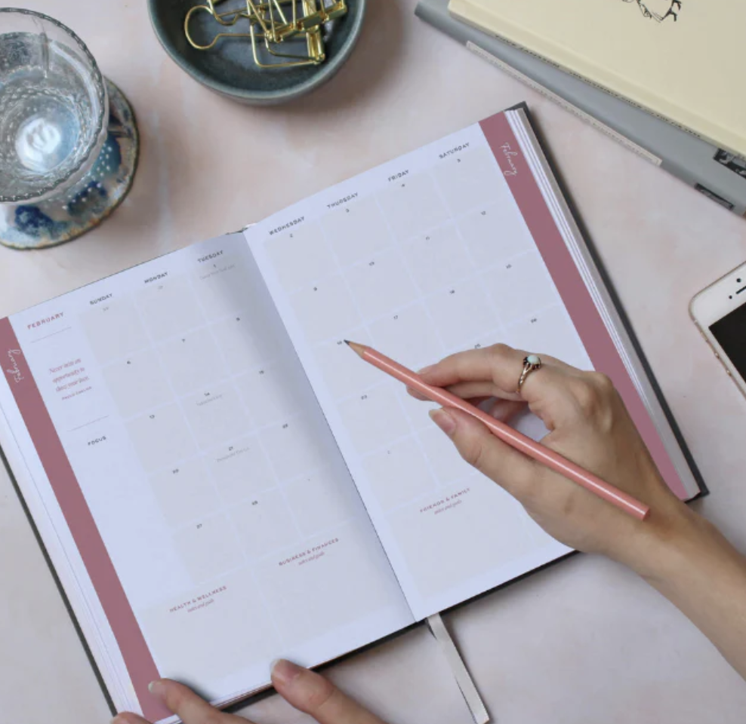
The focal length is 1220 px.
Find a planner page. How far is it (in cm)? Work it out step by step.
Position in the image: (418, 310)
Endpoints: (392, 163), (452, 604)
Apparent size = √((452 − 392)² + (604 − 163)²) = 445 px
Actual size ≈ 23.7 cm
Distance from the camera = focal length × actual size ÷ apparent size = 1220 × 23.7 ÷ 445 = 65.0 cm
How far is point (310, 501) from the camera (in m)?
0.641
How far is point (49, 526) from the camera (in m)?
0.642
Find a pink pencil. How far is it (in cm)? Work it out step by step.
Position in the image: (506, 432)
Endpoints: (345, 339), (646, 513)
Apparent size = √((646 − 345)² + (513 − 339)²) = 348 px
Actual size ≈ 16.0 cm
Distance from the camera = focal length × actual size ÷ apparent size = 1220 × 16.0 ÷ 348 = 56.1 cm
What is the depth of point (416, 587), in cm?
63.7
